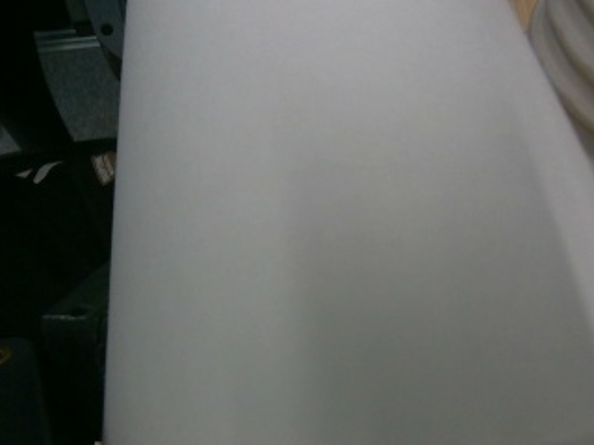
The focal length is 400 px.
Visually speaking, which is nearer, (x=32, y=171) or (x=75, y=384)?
(x=75, y=384)

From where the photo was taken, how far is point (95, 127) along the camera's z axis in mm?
1092

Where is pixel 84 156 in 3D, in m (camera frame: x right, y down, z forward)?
(-0.185, -0.058, 0.362)

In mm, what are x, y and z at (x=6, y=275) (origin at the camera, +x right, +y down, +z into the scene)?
(-181, 33, 261)

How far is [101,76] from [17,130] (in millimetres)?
814

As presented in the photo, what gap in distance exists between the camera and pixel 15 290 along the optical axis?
0.847 feet

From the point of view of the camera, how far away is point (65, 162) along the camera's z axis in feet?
1.194

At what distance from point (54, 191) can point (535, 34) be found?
0.351m

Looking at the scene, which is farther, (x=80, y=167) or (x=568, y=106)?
(x=80, y=167)

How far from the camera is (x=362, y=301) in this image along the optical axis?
0.055 m

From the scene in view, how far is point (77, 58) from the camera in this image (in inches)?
48.15

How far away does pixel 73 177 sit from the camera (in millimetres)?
347

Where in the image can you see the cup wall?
(346, 230)

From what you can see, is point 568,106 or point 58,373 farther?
point 568,106

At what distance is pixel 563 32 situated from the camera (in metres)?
0.105

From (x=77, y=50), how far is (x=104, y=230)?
3.845ft

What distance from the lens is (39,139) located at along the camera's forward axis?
0.481m
